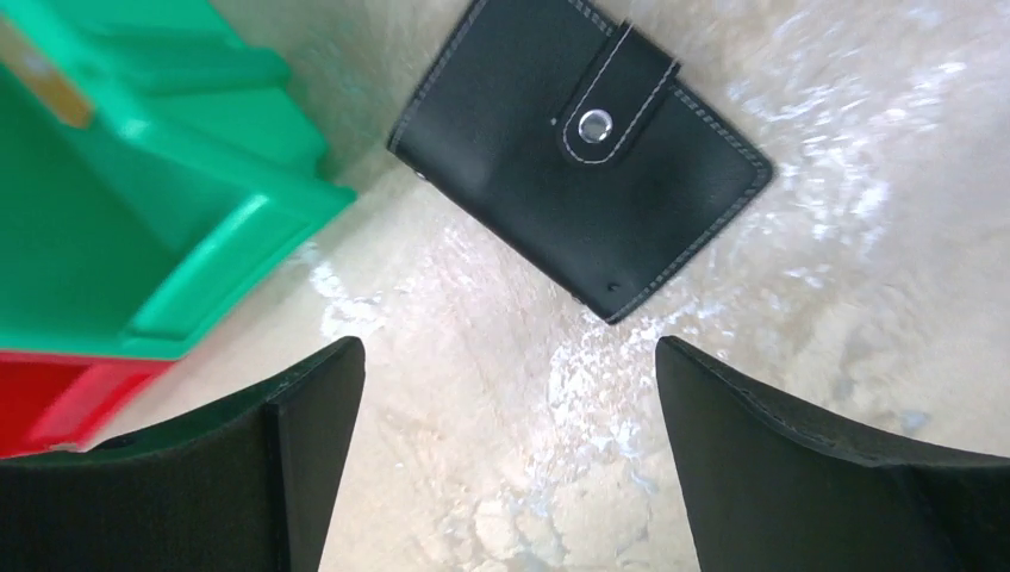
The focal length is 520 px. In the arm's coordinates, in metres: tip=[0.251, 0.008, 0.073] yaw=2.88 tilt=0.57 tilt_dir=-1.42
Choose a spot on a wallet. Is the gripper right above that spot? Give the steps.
Wallet: pixel (555, 131)
Going straight down, the gripper lands at: (548, 278)
Offset right in the picture ≈ 0.005 m
Offset up in the picture ≈ 0.057 m
Picture right, in the arm's axes = (cos(yaw), sin(yaw)) = (cos(2.88), sin(2.88)) = (-0.966, 0.259)
Picture up, in the arm's axes = (-sin(yaw), cos(yaw)) = (-0.259, -0.966)
Move = offset right × picture right + offset up × picture up = 0.005 × (-0.966, 0.259) + 0.057 × (-0.259, -0.966) = (-0.020, -0.054) m
Goal = tip + move = (0.251, 0.008) + (-0.020, -0.054) = (0.231, -0.046) m
Length of the move = √((-0.020)² + (-0.054)²) = 0.058 m
Lined up (within 0.02 m)? 0.058 ≥ 0.02, so no
